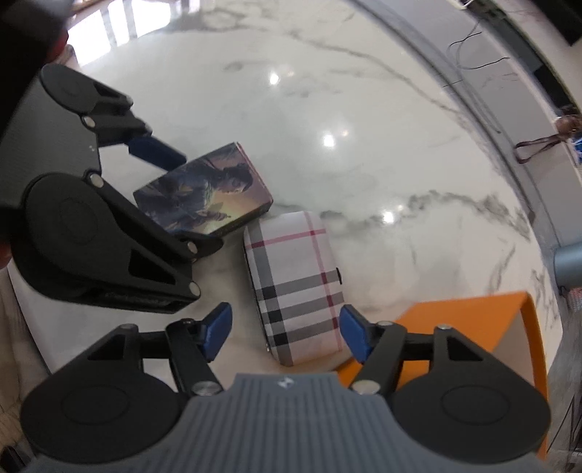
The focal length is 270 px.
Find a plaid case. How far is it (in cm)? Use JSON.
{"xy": [290, 258], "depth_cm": 18.5}
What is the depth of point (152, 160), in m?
0.166
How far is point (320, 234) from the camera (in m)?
0.195
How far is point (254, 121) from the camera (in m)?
0.228
